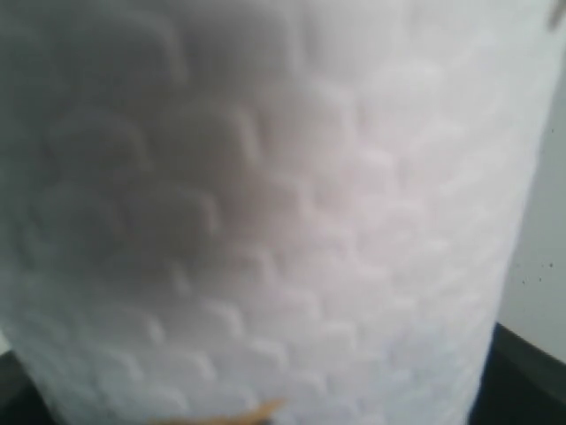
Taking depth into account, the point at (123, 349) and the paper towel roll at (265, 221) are 24 millimeters apart.
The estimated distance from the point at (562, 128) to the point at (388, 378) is 349 millimeters.
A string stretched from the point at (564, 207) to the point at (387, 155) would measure 365 millimeters.
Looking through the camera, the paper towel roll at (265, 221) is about 48 millimeters away.
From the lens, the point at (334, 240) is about 50 millimeters away.
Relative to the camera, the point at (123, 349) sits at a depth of 54 millimeters.
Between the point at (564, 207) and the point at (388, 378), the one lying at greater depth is the point at (564, 207).
